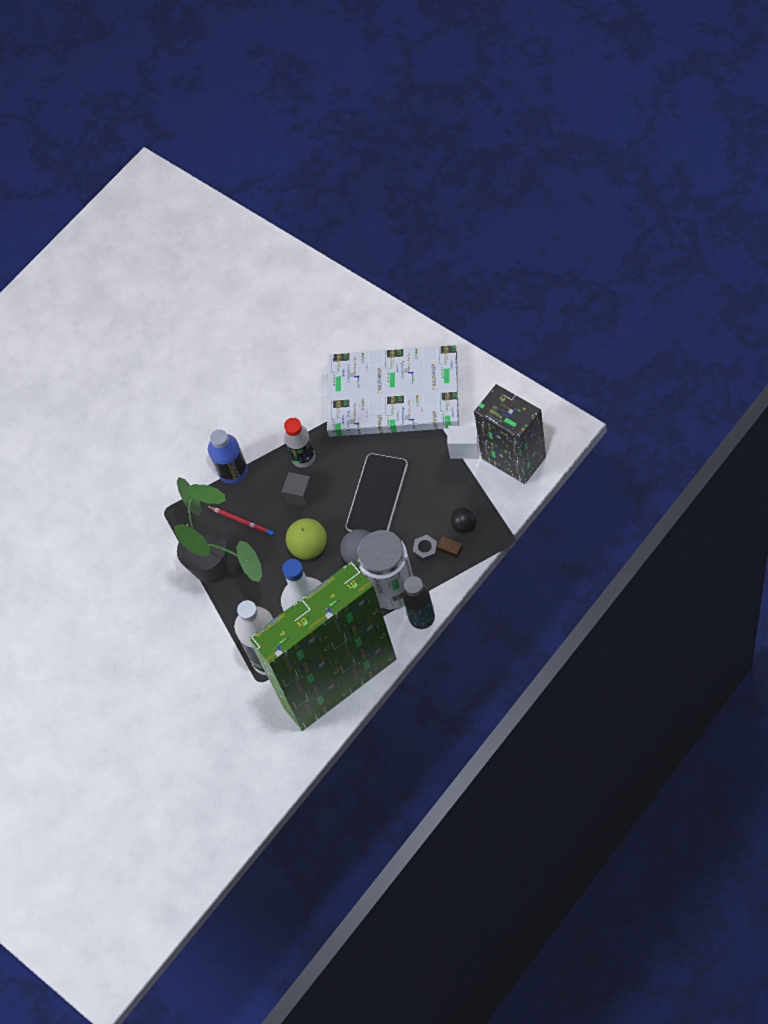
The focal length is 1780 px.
the box at column 510, row 433 observed depth	9.7 feet.
longest side of the book	0.8 feet.
the jar depth estimate	9.5 feet.
